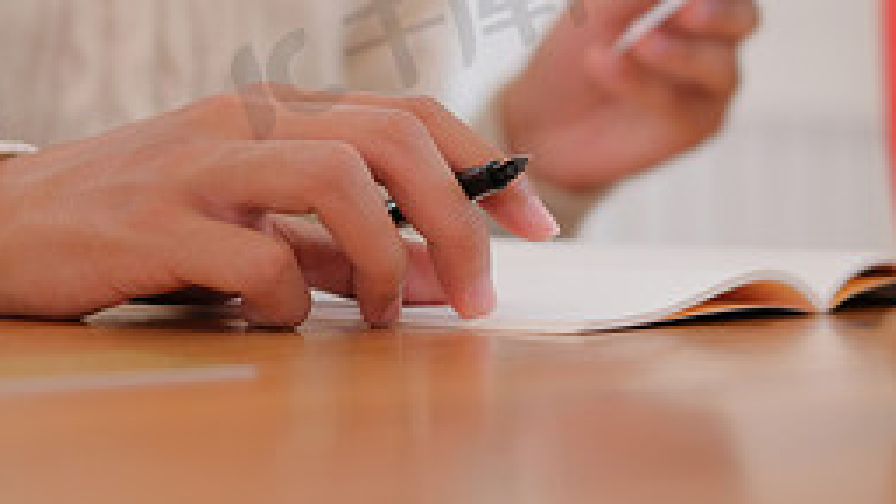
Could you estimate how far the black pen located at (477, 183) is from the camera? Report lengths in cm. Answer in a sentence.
The depth of the black pen located at (477, 183) is 72.6 centimetres.
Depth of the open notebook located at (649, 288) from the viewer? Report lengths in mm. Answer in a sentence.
The open notebook located at (649, 288) sits 739 millimetres from the camera.
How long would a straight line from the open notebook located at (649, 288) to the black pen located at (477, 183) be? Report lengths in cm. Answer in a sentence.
The estimated distance from the black pen located at (477, 183) to the open notebook located at (649, 288) is 5.9 centimetres.
